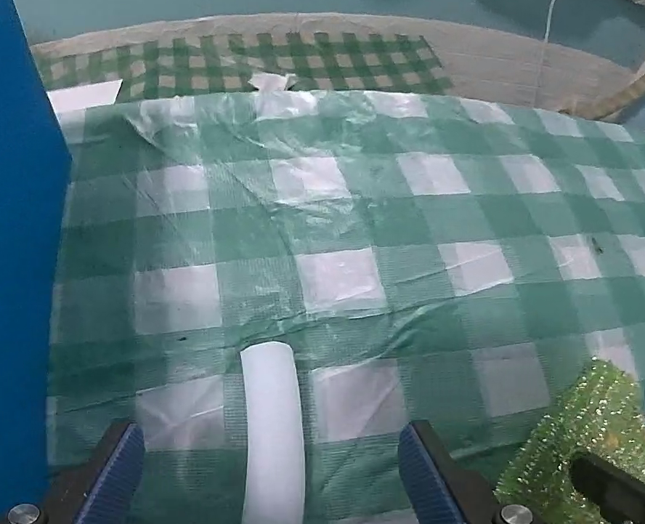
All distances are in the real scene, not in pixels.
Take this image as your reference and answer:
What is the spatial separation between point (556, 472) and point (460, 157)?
173 millimetres

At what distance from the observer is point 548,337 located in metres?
0.191

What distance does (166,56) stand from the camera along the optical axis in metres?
0.774

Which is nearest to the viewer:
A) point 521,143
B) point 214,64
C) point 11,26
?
point 11,26

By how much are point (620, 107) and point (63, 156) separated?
1.348m

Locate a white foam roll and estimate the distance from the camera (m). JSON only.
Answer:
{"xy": [273, 436], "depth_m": 0.140}

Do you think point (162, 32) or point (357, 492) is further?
point (162, 32)

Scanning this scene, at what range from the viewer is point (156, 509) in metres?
0.131

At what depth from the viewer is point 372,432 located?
15.8cm

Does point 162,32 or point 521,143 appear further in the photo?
point 162,32

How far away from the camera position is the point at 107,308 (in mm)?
169

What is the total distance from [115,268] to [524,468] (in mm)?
187

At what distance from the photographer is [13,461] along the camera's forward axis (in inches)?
4.09

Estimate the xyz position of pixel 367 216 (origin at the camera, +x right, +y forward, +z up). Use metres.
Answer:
(0.021, 0.211, 0.022)

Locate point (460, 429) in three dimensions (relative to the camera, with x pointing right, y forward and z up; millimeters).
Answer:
(57, 163, -65)

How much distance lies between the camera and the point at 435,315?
18.8 centimetres

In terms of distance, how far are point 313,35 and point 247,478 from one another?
0.916 metres

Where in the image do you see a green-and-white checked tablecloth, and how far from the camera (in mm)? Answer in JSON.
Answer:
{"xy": [417, 283], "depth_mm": 195}

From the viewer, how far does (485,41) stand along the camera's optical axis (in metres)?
0.937
